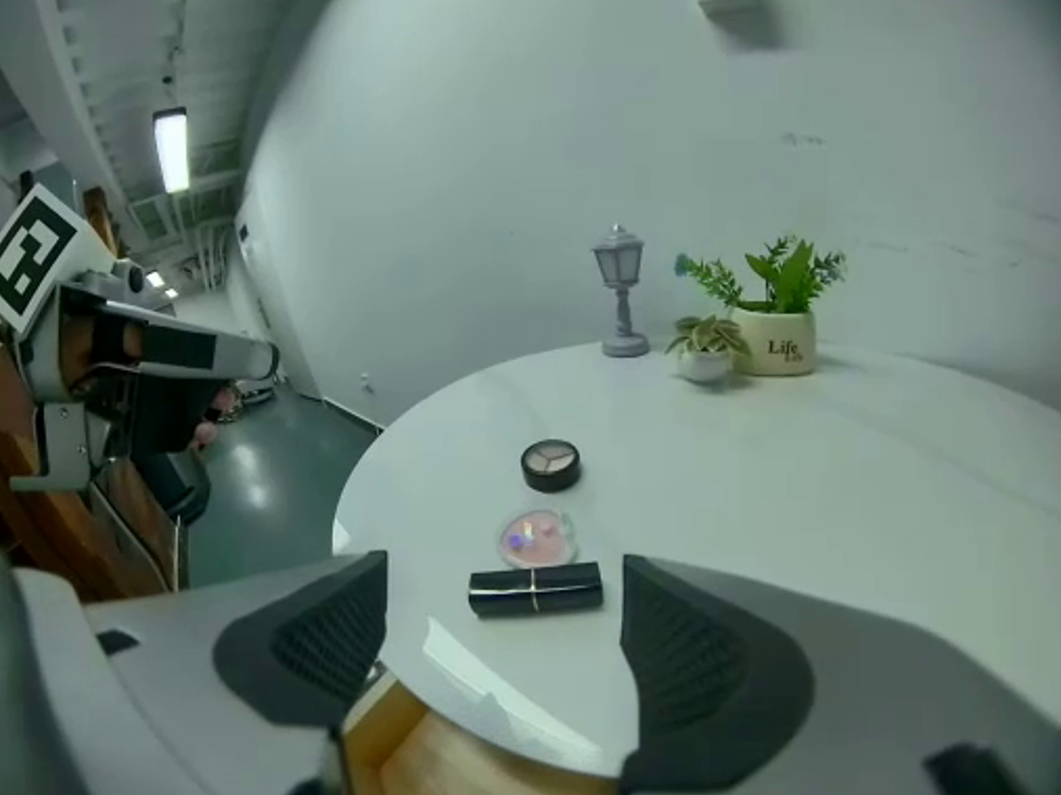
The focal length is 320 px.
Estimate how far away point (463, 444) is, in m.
0.337
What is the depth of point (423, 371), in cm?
126.0
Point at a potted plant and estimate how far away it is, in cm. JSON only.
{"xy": [779, 312], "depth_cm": 31.6}
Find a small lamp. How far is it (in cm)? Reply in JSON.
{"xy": [618, 289], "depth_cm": 44.9}
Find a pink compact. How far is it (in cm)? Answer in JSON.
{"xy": [538, 540], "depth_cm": 20.5}
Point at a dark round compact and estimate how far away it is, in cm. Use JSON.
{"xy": [547, 463], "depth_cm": 25.4}
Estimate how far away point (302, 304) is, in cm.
203.5
